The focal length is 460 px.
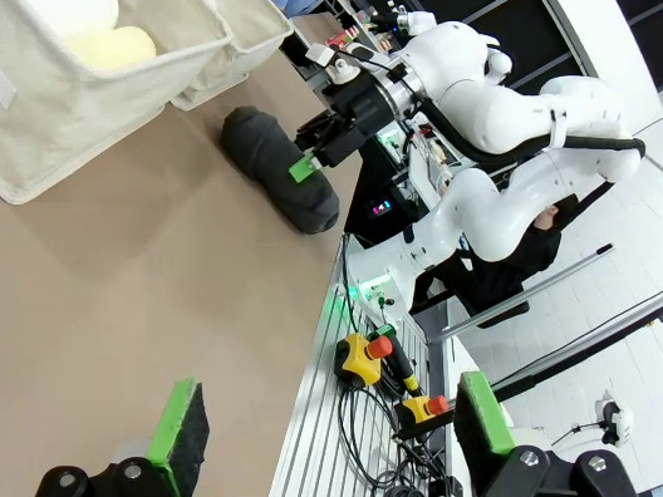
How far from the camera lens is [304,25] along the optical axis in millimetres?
1962

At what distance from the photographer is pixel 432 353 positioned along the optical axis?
50.58 inches

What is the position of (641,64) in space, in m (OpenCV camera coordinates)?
(2.878, -1.731, 3.297)

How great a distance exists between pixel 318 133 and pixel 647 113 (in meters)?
4.307

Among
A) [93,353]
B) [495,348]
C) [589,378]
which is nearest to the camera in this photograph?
[93,353]

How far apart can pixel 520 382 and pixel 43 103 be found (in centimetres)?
76.5

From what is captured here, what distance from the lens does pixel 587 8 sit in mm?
3226

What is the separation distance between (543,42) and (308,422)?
4386 millimetres

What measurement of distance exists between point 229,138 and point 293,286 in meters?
0.216

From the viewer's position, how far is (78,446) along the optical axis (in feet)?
0.834

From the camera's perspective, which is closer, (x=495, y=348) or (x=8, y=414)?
(x=8, y=414)

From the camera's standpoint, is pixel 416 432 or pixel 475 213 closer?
pixel 416 432

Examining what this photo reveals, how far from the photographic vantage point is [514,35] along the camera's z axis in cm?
386.0

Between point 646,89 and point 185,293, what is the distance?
456.1 centimetres

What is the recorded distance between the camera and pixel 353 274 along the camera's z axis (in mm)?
1073

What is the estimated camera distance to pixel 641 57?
326.0 centimetres

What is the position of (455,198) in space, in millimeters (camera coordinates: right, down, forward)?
(271, -109, 968)

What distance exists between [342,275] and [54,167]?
788 mm

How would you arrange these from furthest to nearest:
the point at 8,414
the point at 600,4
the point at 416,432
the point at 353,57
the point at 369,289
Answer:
the point at 600,4, the point at 369,289, the point at 416,432, the point at 353,57, the point at 8,414

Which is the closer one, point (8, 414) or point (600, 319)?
point (8, 414)

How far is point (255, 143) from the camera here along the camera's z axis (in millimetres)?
586

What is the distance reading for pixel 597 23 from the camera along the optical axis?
3261 mm

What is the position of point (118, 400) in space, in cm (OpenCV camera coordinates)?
(-15.9, 11.3, 30.1)
